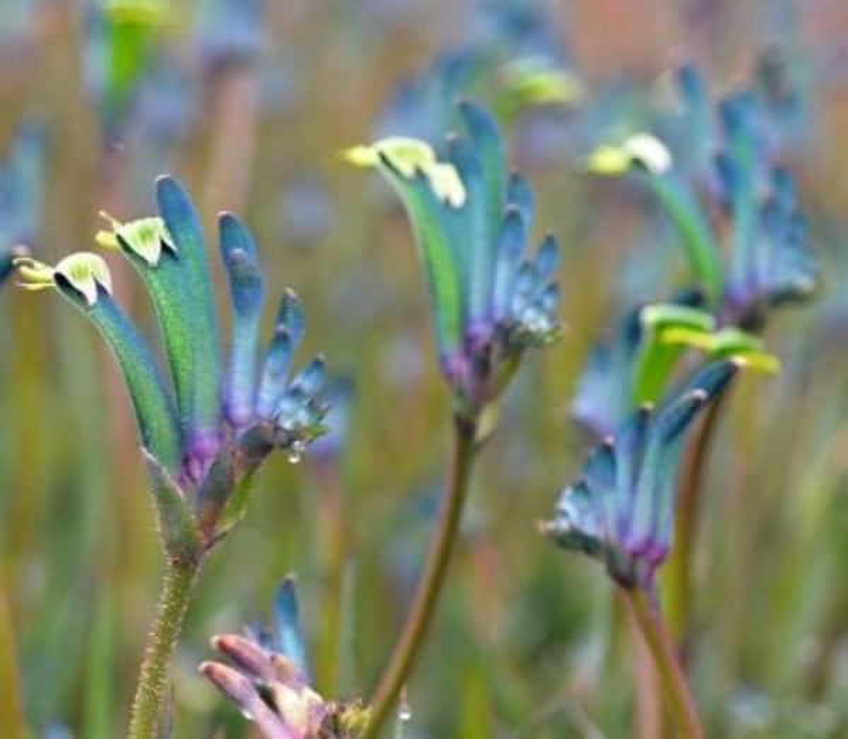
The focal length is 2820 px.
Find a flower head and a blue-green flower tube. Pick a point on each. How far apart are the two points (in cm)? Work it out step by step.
Flower head: at (195, 386), depth ~ 33.4 cm
Blue-green flower tube: at (201, 317), depth ~ 33.6 cm
Gap across the image ~ 0.8 cm
Depth gap = 33.6 - 33.4 = 0.2 cm
Straight-line distance = sqrt(gap across the image**2 + depth gap**2) = sqrt(0.8**2 + 0.2**2) = 0.8 cm
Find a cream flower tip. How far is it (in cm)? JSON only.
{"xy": [413, 164], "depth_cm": 37.9}
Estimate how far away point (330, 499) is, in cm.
51.0
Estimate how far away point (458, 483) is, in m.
0.38
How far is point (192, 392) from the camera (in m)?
0.33
